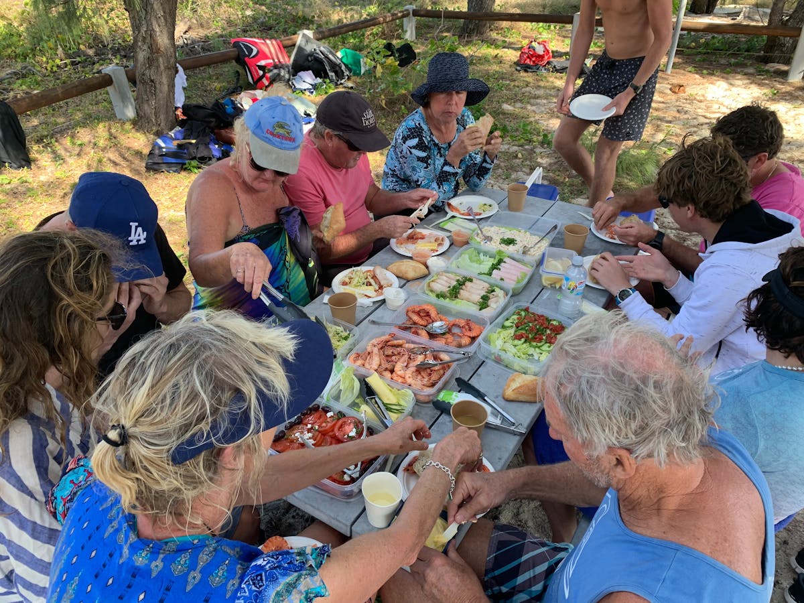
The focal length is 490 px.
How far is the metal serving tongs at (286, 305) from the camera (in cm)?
245.5
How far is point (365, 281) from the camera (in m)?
2.877
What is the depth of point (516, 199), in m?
3.664
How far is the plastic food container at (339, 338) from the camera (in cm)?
249.4
